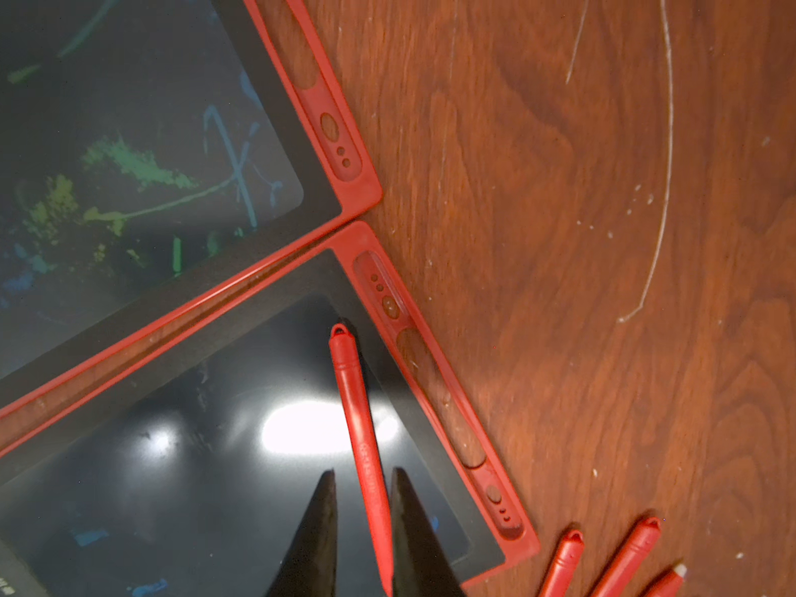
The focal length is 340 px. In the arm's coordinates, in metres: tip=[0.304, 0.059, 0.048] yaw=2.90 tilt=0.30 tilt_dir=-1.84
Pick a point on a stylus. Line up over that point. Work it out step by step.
Stylus: at (360, 418)
Spot straight below the gripper: (371, 427)
Error right in the image ≈ -0.004 m
Error up in the image ≈ 0.003 m
Image right, in the arm's axes = (cos(yaw), sin(yaw)) = (cos(2.90), sin(2.90)) = (-0.971, 0.239)
Image up, in the arm's axes = (-sin(yaw), cos(yaw)) = (-0.239, -0.971)
Move = error right × image right + error up × image up = -0.004 × (-0.971, 0.239) + 0.003 × (-0.239, -0.971) = (0.003, -0.004) m
New position = tip + move = (0.304, 0.059) + (0.003, -0.004) = (0.307, 0.055) m
Length of the move = √(0.003² + (-0.004)²) = 0.005 m
Lined up to begin with (within 0.02 m)? 0.005 < 0.02, so yes
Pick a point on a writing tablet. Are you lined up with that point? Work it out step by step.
Writing tablet: at (109, 499)
Spot straight below the gripper: (371, 427)
Error right in the image ≈ -0.106 m
Error up in the image ≈ -0.033 m
Image right, in the arm's axes = (cos(yaw), sin(yaw)) = (cos(2.90), sin(2.90)) = (-0.971, 0.239)
Image up, in the arm's axes = (-sin(yaw), cos(yaw)) = (-0.239, -0.971)
Move = error right × image right + error up × image up = -0.106 × (-0.971, 0.239) + (-0.033) × (-0.239, -0.971) = (0.111, 0.007) m
New position = tip + move = (0.304, 0.059) + (0.111, 0.007) = (0.415, 0.066) m
Length of the move = √(0.111² + 0.007²) = 0.111 m
Lined up (within 0.02 m)? 0.111 ≥ 0.02, so no
